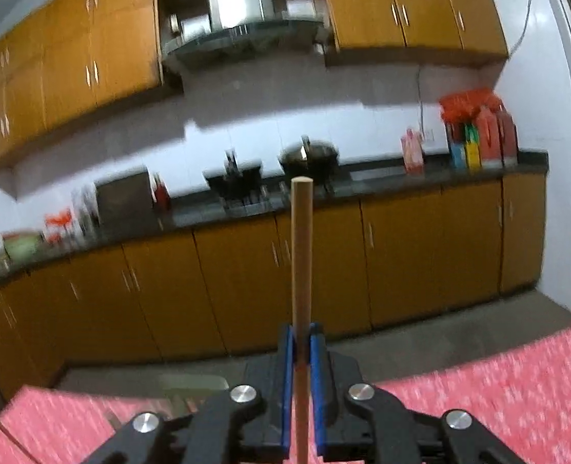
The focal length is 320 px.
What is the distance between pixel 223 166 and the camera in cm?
184.5

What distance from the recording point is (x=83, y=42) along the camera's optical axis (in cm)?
128.5

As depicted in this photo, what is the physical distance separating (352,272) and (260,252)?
431 mm

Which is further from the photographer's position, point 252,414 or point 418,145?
point 418,145

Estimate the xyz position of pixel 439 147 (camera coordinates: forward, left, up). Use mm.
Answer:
(1827, -989, 565)

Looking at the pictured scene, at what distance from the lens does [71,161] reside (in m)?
1.810

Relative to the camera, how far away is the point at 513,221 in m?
1.366

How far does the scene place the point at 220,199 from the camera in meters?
1.749

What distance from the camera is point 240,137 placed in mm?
1810

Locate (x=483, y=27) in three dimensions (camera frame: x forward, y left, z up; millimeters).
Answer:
(1302, -1142, 1248)

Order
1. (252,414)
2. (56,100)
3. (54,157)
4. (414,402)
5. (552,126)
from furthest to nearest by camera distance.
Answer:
(54,157) > (56,100) > (552,126) > (414,402) > (252,414)

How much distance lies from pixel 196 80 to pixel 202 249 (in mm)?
1085

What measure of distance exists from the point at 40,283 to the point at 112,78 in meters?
1.205

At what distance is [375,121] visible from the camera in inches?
70.70

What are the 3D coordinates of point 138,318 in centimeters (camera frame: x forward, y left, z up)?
(145.6, 76.1, -43.1)

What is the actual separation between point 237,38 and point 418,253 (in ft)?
4.463

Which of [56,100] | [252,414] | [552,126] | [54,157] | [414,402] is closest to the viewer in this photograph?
[252,414]

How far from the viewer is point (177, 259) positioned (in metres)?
1.384

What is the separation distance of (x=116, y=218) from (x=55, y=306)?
0.683m

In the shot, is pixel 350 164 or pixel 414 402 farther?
pixel 350 164

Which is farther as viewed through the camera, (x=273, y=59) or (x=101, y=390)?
(x=273, y=59)

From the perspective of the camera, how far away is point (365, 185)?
146.1cm

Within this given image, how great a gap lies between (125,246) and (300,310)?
147.2 centimetres
